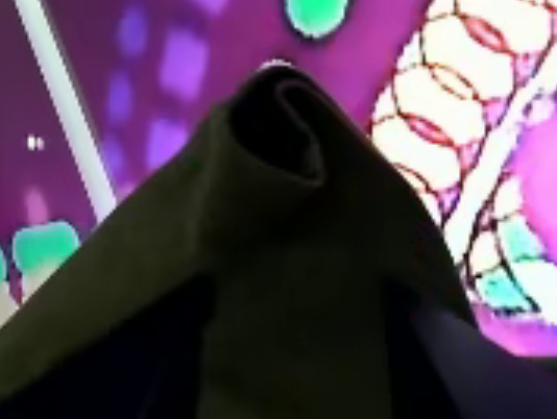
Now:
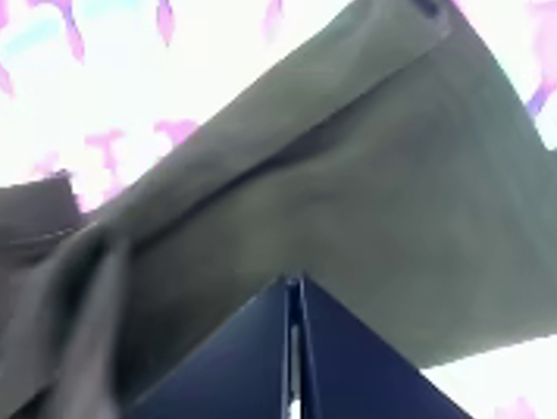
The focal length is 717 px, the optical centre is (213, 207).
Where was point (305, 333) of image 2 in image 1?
on the gripper
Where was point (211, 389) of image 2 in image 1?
on the gripper
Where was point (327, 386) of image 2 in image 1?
on the gripper
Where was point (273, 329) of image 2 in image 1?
on the gripper
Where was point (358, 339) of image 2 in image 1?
on the gripper
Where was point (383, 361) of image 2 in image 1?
on the gripper
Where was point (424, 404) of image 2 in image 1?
on the gripper
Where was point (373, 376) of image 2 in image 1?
on the gripper
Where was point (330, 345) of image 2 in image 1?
on the gripper
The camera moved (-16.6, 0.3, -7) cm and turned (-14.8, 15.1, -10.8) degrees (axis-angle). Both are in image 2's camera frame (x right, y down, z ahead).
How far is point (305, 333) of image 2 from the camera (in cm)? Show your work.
Same point in image 1: it moves with the camera, so can't triangulate
Depth ≈ 13.7 cm
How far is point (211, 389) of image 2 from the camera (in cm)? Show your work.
Same point in image 1: it moves with the camera, so can't triangulate
Depth ≈ 10.9 cm
